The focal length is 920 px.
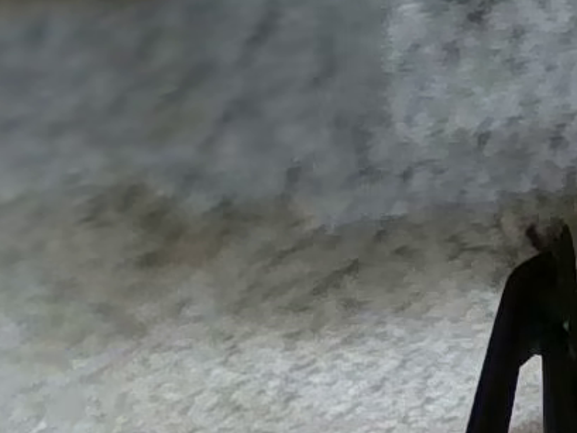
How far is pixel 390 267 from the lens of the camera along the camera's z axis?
0.579 feet

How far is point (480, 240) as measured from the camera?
7.03 inches

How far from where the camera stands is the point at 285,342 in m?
0.18

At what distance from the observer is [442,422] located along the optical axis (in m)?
0.22

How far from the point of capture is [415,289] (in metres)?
0.18
